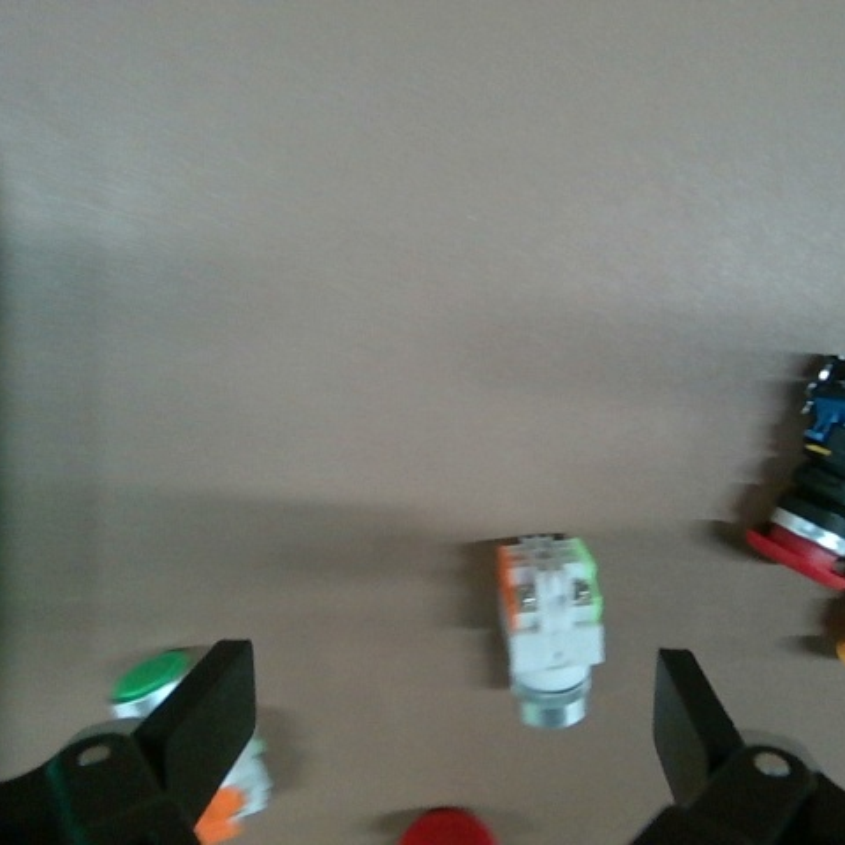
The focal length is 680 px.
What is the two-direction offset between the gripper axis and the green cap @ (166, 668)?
10.6 cm to the left, 2.7 cm down.

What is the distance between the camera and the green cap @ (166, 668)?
Approximately 23.7 cm.

